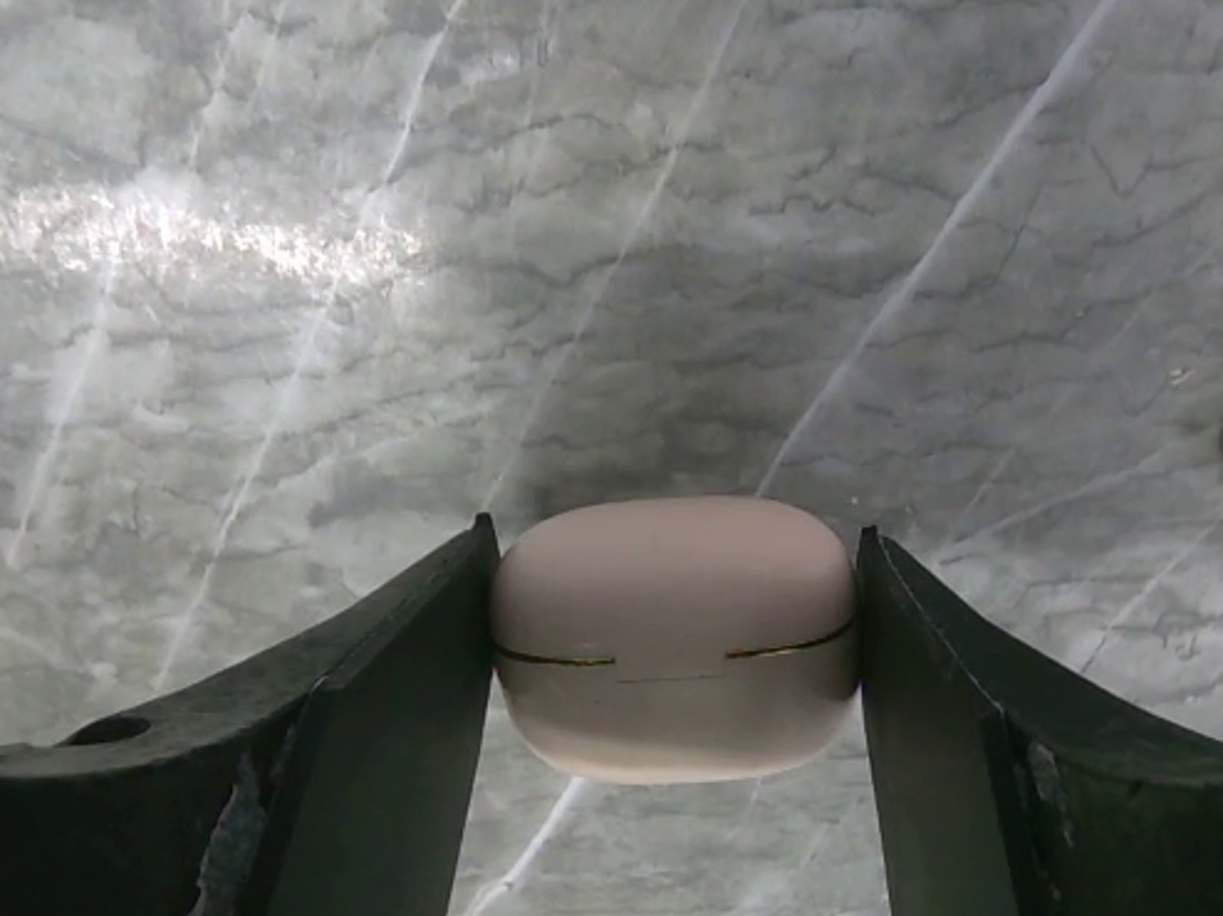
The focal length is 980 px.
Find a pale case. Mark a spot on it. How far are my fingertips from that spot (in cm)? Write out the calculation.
Where the fingertips would meet: pixel (673, 556), depth ≈ 14.9 cm
Pale case: pixel (674, 635), depth ≈ 12.7 cm
Forward = object depth - fingertip depth = 12.7 - 14.9 = -2.2 cm
Right of the fingertips ≈ 0.1 cm
Down from the fingertips ≈ 0.8 cm
Distance = √(forward² + right² + down²) = √((-2.2)² + 0.1² + 0.8²) = 2.3 cm
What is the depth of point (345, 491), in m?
0.159
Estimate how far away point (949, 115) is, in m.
0.136
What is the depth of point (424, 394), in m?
0.152
